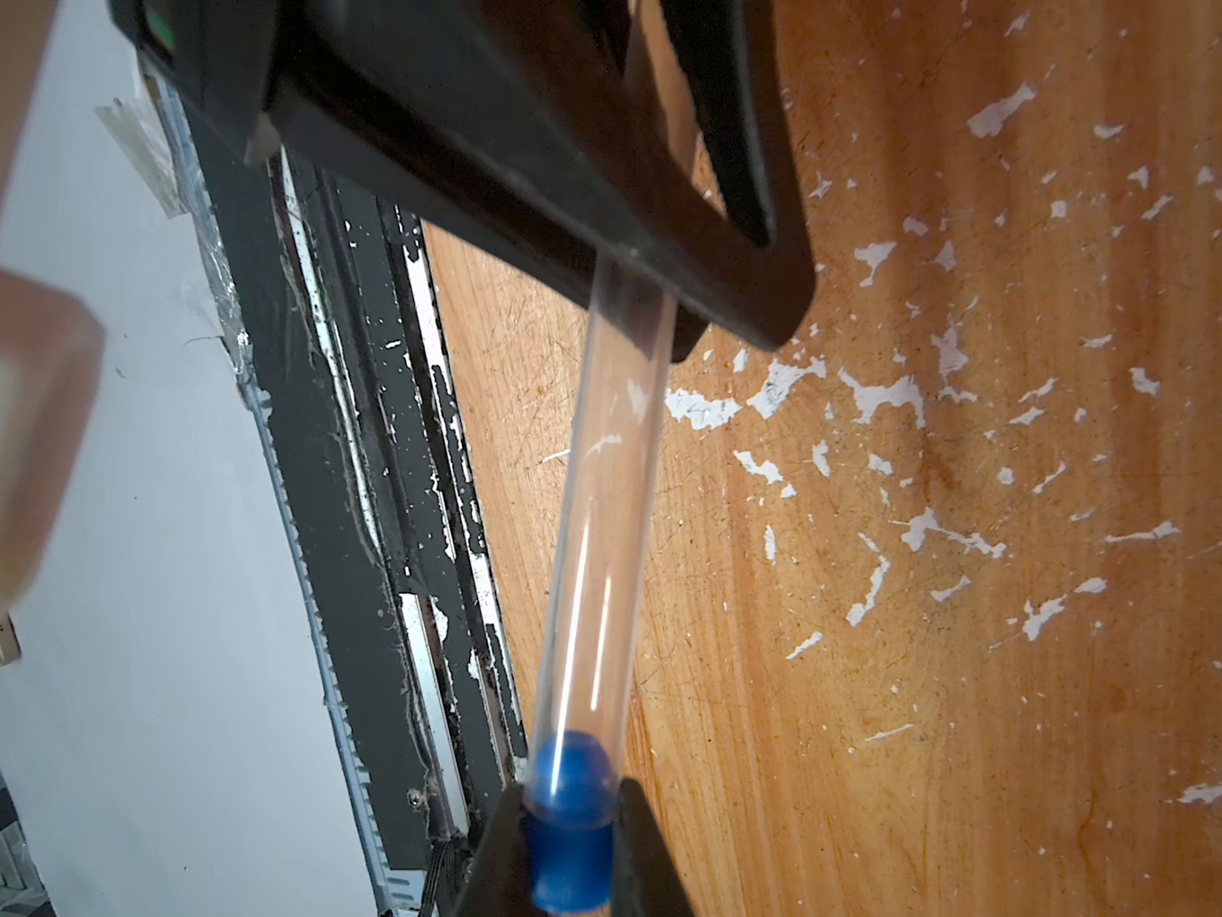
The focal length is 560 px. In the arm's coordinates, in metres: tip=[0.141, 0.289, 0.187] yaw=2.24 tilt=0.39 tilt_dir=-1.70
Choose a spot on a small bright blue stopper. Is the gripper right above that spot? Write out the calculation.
Small bright blue stopper: at (571, 836)
Where the gripper would land: (576, 811)
Gap right in the picture: about 0.002 m
Gap up in the picture: about 0.006 m (measured parallel to the ground, though from here the point appears below the landing spot)
Picture right, in the arm's axes = (cos(yaw), sin(yaw)) = (cos(2.24), sin(2.24)) = (-0.620, 0.784)
Picture up, in the arm's axes = (-sin(yaw), cos(yaw)) = (-0.784, -0.620)
Move = gap right * picture right + gap up * picture up = 0.002 * (-0.620, 0.784) + 0.006 * (-0.784, -0.620) = (-0.006, -0.002) m
Target = tip + move = (0.141, 0.289) + (-0.006, -0.002) = (0.135, 0.287) m
Length of the move = sqrt((-0.006)^2 + (-0.002)^2) = 0.006 m
Lined up (within 0.02 m)? 0.006 < 0.02, so yes
